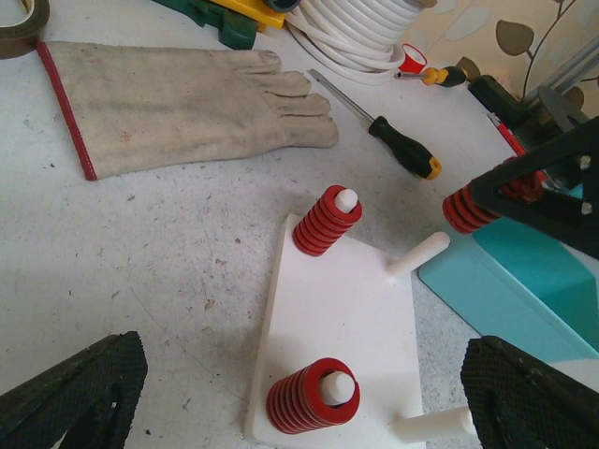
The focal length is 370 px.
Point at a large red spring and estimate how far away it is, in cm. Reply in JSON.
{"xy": [325, 224], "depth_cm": 24.7}
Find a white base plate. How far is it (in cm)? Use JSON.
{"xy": [335, 306], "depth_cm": 26.5}
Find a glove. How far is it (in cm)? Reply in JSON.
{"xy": [144, 108], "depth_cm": 27.3}
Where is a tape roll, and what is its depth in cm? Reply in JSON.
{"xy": [20, 36], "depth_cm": 25.3}
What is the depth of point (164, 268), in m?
0.23
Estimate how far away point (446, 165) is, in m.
0.49
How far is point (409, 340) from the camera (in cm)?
28.1
